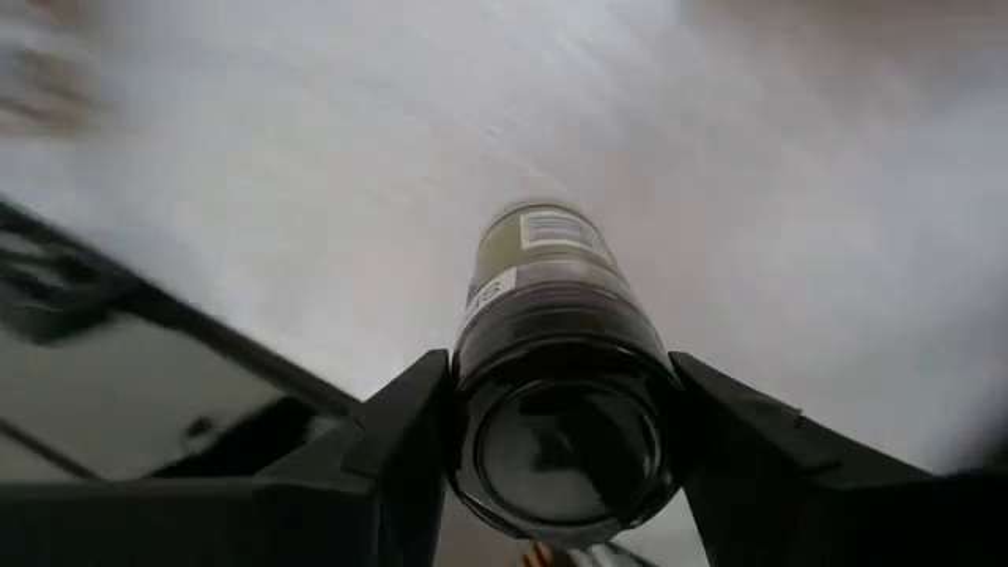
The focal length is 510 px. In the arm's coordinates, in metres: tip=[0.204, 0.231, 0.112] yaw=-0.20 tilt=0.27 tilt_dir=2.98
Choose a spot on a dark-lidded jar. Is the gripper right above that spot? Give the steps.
Dark-lidded jar: pixel (552, 337)
Going straight down, the gripper lands at: (560, 373)
Gap right in the picture ≈ 0.002 m
Gap up in the picture ≈ 0.019 m
Picture right, in the arm's axes = (cos(yaw), sin(yaw)) = (cos(-0.20), sin(-0.20)) = (0.980, -0.199)
Picture up, in the arm's axes = (-sin(yaw), cos(yaw)) = (0.199, 0.980)
Move = gap right × picture right + gap up × picture up = 0.002 × (0.980, -0.199) + 0.019 × (0.199, 0.980) = (0.006, 0.018) m
Goal = tip + move = (0.204, 0.231) + (0.006, 0.018) = (0.210, 0.249) m
Length of the move = √(0.006² + 0.018²) = 0.019 m
Lined up (within 0.02 m)? 0.019 < 0.02, so yes
